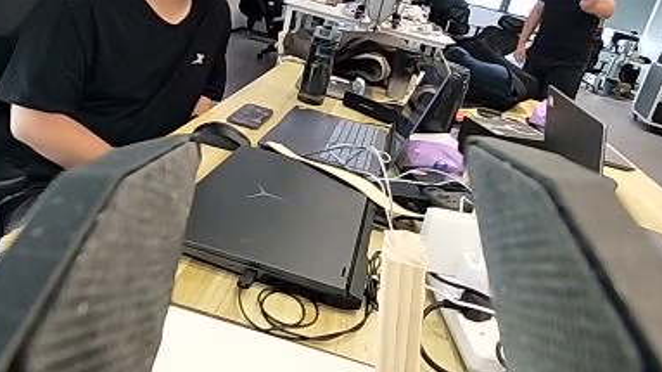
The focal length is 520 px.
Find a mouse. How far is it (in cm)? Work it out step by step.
Location: (216, 132)
Endpoints: (195, 128), (249, 142)
Apparent size = √((249 - 195)² + (142 - 128)²) = 56 px
Actual size ≈ 10.2 cm
Depth = focal length × actual size / apparent size = 520 × 10.2 / 56 = 94.7 cm
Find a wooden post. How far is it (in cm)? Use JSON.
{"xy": [403, 256], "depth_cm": 23.4}
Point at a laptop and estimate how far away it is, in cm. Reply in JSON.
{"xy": [273, 217], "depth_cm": 70.2}
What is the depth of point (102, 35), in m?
1.010
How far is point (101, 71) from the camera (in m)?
1.015
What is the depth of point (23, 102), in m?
0.943
